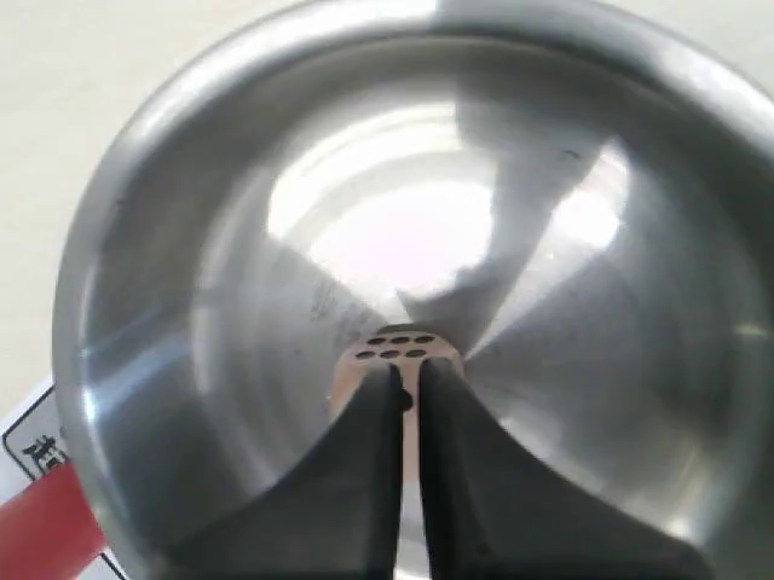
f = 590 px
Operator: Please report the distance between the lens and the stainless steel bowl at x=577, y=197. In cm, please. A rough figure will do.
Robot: 15
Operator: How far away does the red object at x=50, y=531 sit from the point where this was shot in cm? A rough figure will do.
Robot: 18
